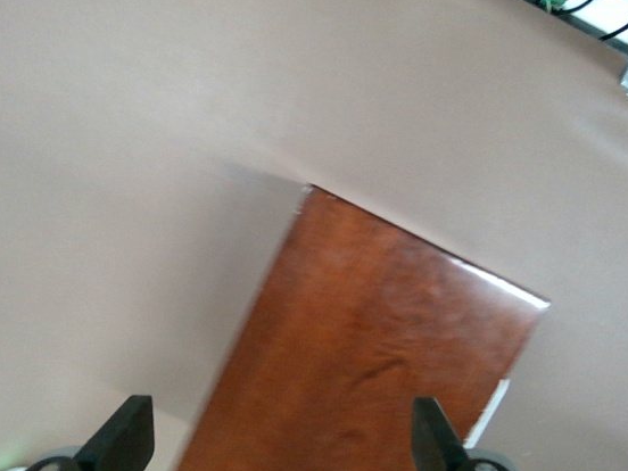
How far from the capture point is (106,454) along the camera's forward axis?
0.117m

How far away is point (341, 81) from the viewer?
61.6cm

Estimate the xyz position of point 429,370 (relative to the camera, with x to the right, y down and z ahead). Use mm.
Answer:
(113, 133, 429)

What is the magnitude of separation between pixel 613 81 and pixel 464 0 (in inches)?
9.09

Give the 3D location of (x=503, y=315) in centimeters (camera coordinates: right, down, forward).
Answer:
(18.2, 7.8, 42.2)

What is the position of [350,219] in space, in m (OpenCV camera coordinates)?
(0.035, -0.015, 0.419)

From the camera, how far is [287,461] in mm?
440

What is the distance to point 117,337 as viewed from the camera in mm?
652

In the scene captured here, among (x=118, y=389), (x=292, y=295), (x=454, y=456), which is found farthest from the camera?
(x=118, y=389)

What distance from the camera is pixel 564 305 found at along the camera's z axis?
634 millimetres

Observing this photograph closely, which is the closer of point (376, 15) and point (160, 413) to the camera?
point (376, 15)

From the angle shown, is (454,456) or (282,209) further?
(282,209)

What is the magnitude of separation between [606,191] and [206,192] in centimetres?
56.4

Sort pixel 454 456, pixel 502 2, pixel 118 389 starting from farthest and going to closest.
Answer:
pixel 118 389, pixel 502 2, pixel 454 456

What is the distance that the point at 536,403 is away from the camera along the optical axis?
644 millimetres

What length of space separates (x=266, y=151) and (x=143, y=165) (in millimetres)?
178

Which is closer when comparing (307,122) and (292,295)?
(292,295)

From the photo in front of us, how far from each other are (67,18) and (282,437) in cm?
62.3

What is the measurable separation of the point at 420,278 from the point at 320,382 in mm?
143

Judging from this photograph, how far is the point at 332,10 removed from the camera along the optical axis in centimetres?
61.0

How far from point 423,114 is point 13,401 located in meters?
0.752

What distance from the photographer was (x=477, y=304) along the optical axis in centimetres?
42.2

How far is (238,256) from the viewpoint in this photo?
0.638 m
